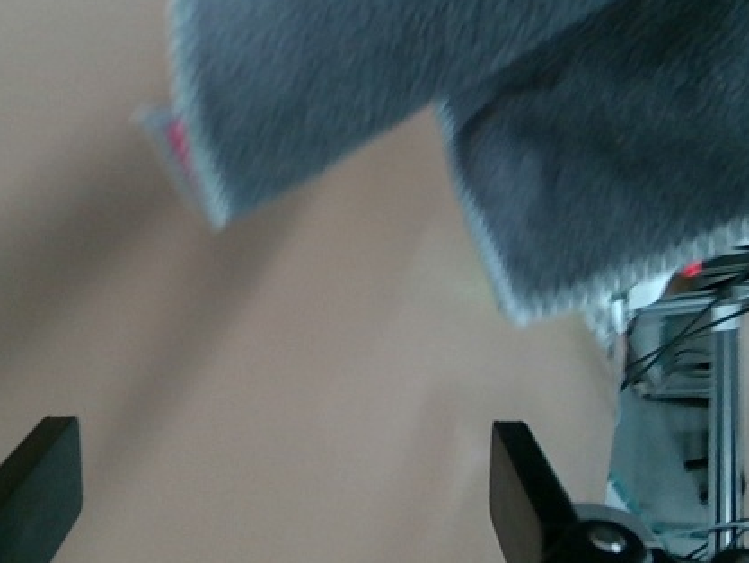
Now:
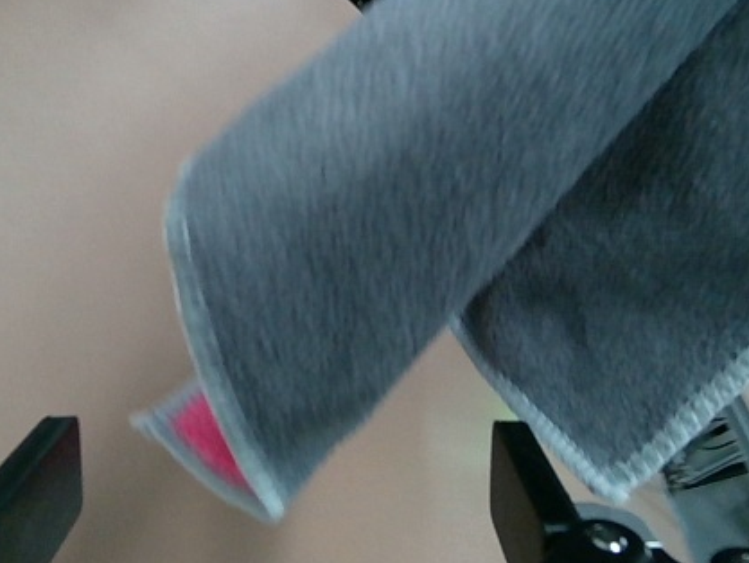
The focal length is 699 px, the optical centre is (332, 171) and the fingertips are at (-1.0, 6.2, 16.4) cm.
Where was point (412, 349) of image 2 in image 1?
[368, 120]
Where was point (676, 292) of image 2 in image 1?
[652, 169]
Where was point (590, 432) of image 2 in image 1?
[522, 265]
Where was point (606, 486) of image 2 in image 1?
[512, 311]
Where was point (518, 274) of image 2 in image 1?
[517, 109]
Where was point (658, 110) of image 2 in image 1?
out of view
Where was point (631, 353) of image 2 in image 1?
[589, 210]
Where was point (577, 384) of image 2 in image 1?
[531, 221]
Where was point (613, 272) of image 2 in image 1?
[602, 132]
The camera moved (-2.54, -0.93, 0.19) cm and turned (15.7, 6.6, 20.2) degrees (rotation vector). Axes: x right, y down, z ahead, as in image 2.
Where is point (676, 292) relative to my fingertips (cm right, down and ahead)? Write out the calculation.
Same point in image 1: (652, 169)
Lens distortion: small
Without the rotation = (652, 169) rotated by (-15.7, -6.6, -20.2) degrees = (578, 261)
Disparity in x = 578 - 676 = -98 px
Pixels from centre = 578 - 332 = 246 px
Depth = (focal length × move right - pixels from centre × move ahead) / disparity = (699 × (-2.54) - 246 × 0.19) / (-98) = (-1775.46 - 46.74) / (-98) = -1822.2 / (-98) = 18.6 cm
Right of the camera = (x - centre x) × depth / focal length = (676 - 332) × 18.6 / 699 = 9.2 cm
Down from the camera = (y - centre y) × depth / focal length = (292 - 171) × 18.6 / 699 = 3.2 cm
Offset = (right, down, depth) - fingertips = (9.2, 3.2, 18.6) - (-1.0, 6.2, 16.4) = (10.2, -3.0, 2.2) cm
Between the fingers? no
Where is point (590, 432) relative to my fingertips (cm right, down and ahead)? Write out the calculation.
Same point in image 1: (522, 265)
Lens distortion: small
Without the rotation = (522, 265) rotated by (-15.7, -6.6, -20.2) degrees = (504, 400)
Disparity in x = 504 - 590 = -86 px
Pixels from centre = 504 - 332 = 172 px
Depth = (focal length × move right - pixels from centre × move ahead) / disparity = (699 × (-2.54) - 172 × 0.19) / (-86) = (-1775.46 - 32.68) / (-86) = -1808.14 / (-86) = 21.0 cm
Right of the camera = (x - centre x) × depth / focal length = (590 - 332) × 21.0 / 699 = 7.8 cm
Down from the camera = (y - centre y) × depth / focal length = (432 - 171) × 21.0 / 699 = 7.8 cm
Offset = (right, down, depth) - fingertips = (7.8, 7.8, 21.0) - (-1.0, 6.2, 16.4) = (8.8, 1.6, 4.6) cm
Between the fingers? no
